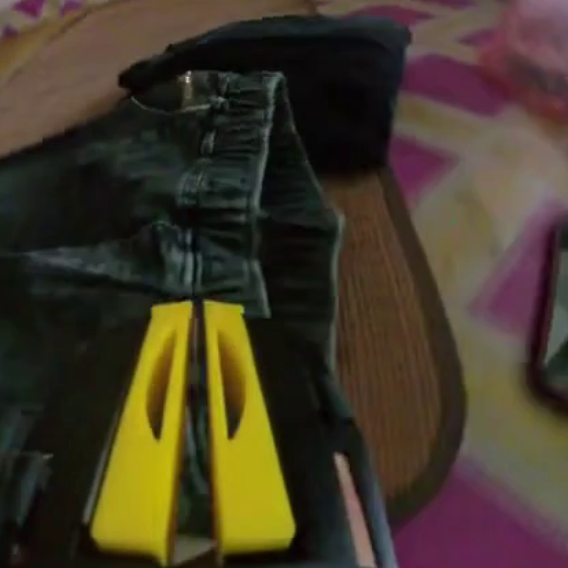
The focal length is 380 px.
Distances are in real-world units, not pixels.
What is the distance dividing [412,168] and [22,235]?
1.442 feet

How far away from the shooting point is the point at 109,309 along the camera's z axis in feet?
0.90

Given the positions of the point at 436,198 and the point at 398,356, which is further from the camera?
the point at 436,198

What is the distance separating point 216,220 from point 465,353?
0.731 feet

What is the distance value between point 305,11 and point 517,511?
0.99 meters

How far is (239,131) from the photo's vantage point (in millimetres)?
371

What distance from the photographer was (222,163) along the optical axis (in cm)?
35.1

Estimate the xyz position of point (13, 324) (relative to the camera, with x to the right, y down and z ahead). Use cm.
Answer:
(-23.3, 3.3, 28.1)

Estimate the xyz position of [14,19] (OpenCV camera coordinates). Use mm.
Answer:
(-1308, -1429, 1429)

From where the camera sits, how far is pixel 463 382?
0.26m

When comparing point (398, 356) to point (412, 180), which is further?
point (412, 180)

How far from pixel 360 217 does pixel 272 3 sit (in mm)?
876

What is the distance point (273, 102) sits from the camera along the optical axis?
37.5 cm

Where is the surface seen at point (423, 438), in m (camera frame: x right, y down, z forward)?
(0.092, 0.096, 0.233)

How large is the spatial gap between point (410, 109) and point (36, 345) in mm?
509

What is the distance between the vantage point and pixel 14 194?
43.5 centimetres

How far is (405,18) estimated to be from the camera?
0.74m

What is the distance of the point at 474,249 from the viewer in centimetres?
33.2

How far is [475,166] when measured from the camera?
401mm

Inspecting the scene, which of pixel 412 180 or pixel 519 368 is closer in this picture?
pixel 519 368

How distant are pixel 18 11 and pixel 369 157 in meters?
2.16
